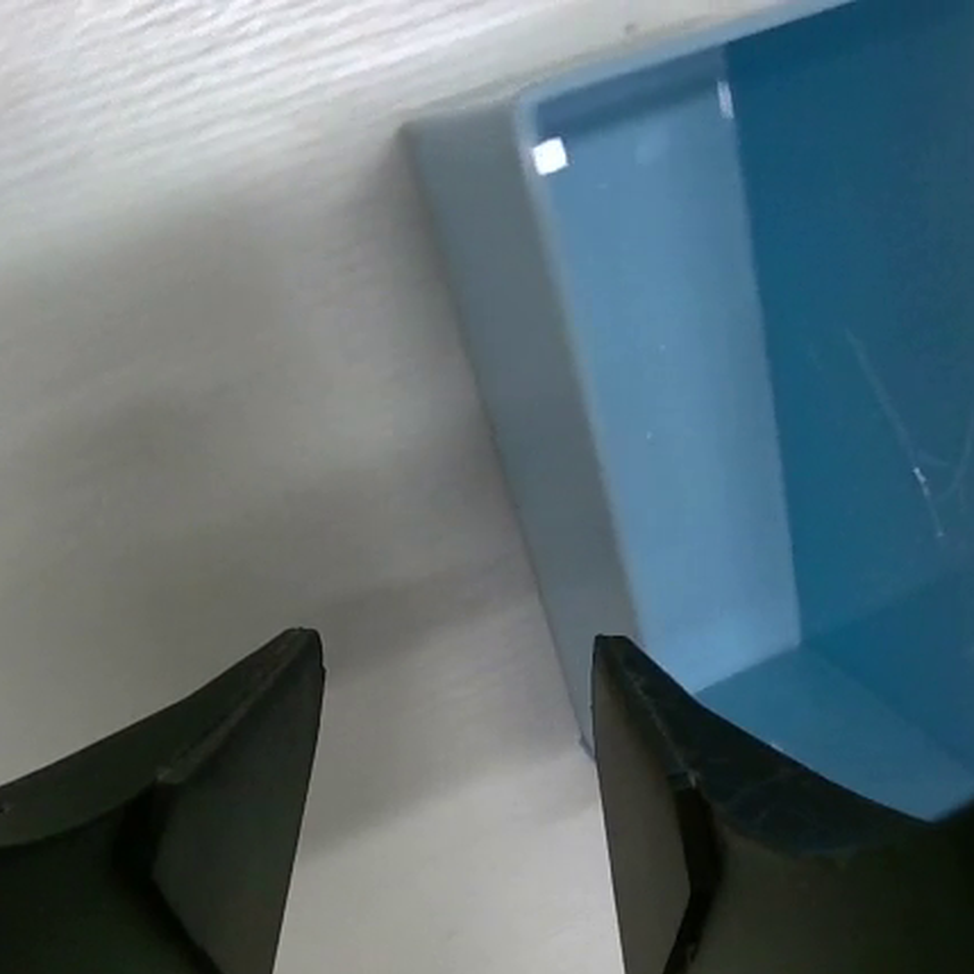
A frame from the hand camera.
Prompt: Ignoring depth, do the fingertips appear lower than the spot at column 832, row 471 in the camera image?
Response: Yes.

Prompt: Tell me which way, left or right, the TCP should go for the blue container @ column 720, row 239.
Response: The answer is right.

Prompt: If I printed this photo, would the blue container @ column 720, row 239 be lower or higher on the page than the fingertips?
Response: In the photo, the blue container @ column 720, row 239 appears higher than the fingertips.

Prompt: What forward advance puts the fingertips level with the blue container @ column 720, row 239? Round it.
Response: About 10 cm along the axis.

